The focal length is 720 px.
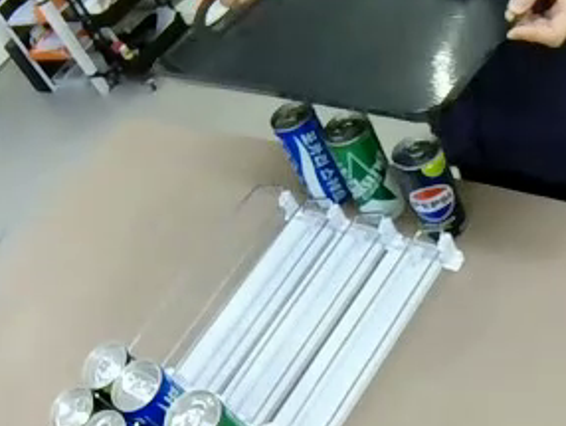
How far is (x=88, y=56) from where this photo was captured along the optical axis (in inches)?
121.87

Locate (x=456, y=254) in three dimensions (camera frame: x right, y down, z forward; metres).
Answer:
(0.174, 0.041, 0.711)

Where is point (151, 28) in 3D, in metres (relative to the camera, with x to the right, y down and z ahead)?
(-0.615, -0.847, 3.226)

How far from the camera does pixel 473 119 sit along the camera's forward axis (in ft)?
2.869

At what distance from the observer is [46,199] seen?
2866mm

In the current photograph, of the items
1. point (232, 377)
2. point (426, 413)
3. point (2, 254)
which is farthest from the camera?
point (2, 254)

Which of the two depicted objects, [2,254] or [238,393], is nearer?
[238,393]

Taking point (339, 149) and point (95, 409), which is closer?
point (95, 409)

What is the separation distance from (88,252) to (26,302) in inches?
4.71

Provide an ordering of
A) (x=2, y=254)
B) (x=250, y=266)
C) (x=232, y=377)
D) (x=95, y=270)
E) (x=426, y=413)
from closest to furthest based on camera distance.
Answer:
(x=426, y=413)
(x=232, y=377)
(x=250, y=266)
(x=95, y=270)
(x=2, y=254)

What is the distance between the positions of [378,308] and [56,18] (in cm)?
262.8

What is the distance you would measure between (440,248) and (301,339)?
0.170m

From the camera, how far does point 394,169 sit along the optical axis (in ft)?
2.326

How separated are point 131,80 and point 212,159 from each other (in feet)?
7.558

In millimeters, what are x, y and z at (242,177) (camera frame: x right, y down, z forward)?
(-55, -48, 972)

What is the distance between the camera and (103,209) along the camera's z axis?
107.5 cm

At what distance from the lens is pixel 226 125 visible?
262.3cm

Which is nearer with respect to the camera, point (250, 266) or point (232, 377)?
point (232, 377)

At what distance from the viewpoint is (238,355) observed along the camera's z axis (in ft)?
2.488

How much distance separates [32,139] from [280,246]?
2739 millimetres

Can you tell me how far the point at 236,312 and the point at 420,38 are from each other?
1.171 ft

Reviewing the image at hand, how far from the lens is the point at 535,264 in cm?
67.6

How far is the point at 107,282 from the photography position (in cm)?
95.3
